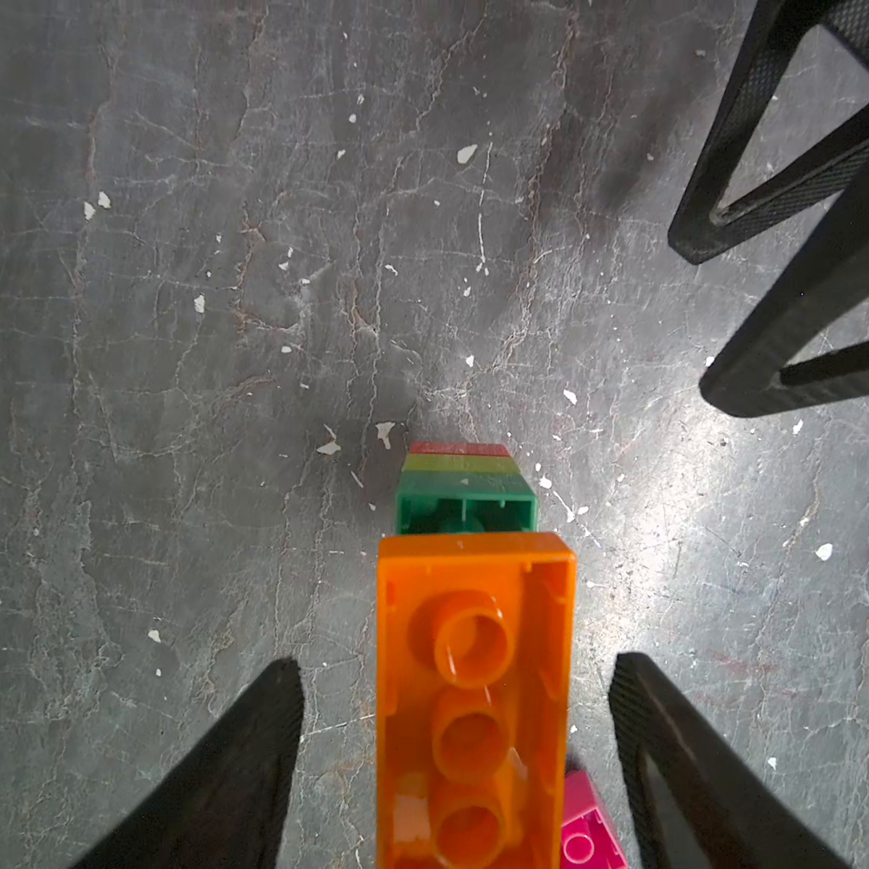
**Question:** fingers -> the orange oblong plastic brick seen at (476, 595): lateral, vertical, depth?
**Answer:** Right by 0.3 centimetres, up by 2.7 centimetres, back by 0.3 centimetres

